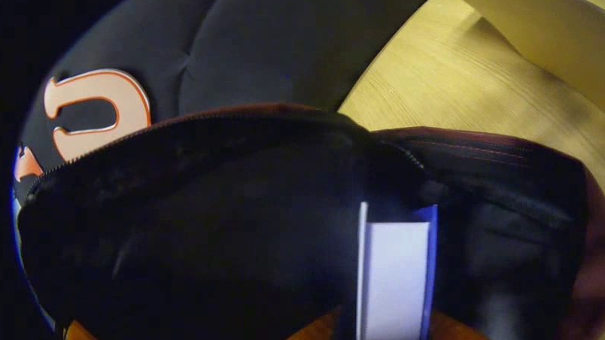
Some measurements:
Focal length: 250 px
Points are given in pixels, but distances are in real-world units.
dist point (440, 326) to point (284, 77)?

43.3 centimeters

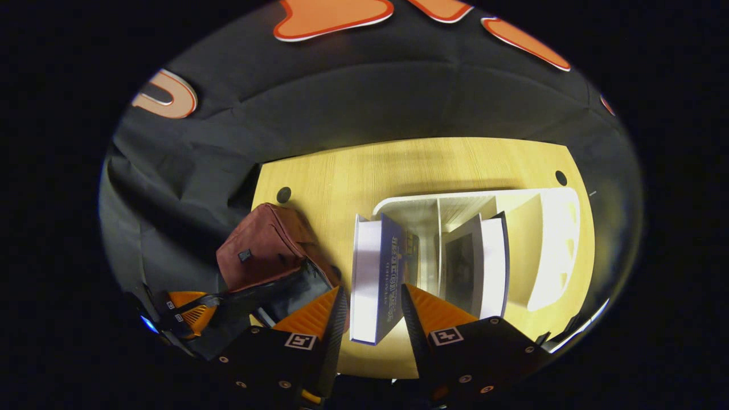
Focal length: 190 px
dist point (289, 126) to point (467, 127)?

38.6 centimeters

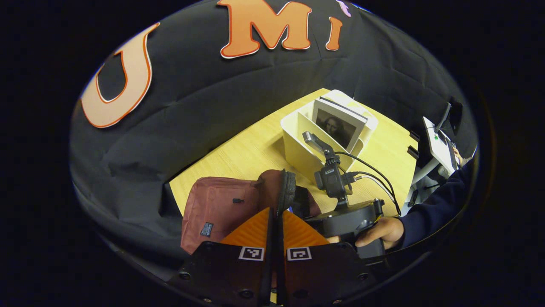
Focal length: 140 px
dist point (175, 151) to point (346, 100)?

70.5 centimeters

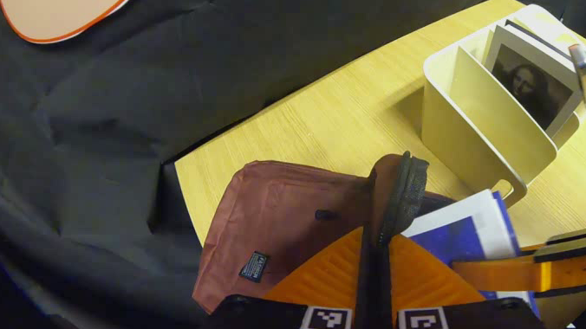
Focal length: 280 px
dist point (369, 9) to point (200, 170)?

51.3 centimeters

